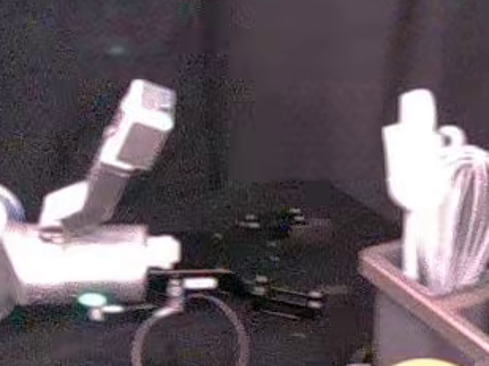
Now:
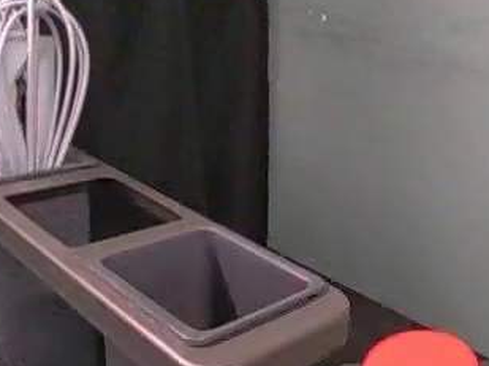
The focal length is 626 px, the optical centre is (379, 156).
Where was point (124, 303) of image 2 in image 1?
out of view
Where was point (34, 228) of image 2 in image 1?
out of view
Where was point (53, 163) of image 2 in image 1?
[470, 278]
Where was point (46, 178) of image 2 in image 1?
[472, 292]
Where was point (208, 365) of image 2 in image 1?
out of view
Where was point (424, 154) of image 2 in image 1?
out of view
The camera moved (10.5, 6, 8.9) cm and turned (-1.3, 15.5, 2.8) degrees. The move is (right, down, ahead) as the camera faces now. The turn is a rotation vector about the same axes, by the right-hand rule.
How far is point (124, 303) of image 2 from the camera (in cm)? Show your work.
Same point in image 1: out of view, so can't triangulate
Depth by eye ≈ 18.5 cm
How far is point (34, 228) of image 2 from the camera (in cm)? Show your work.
Same point in image 1: out of view, so can't triangulate
Depth by eye ≈ 22.5 cm
